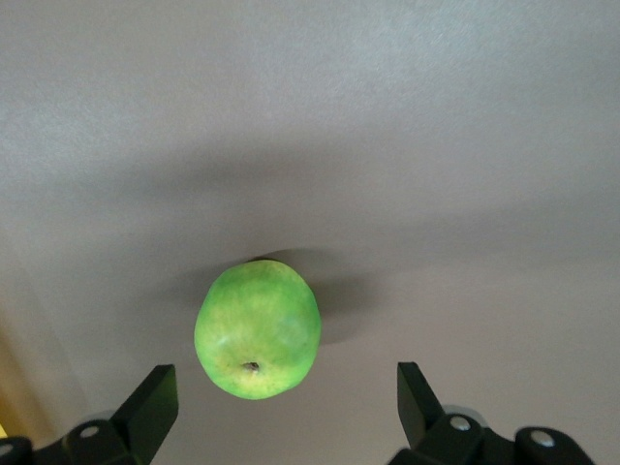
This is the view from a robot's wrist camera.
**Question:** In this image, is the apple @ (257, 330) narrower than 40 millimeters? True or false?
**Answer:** false

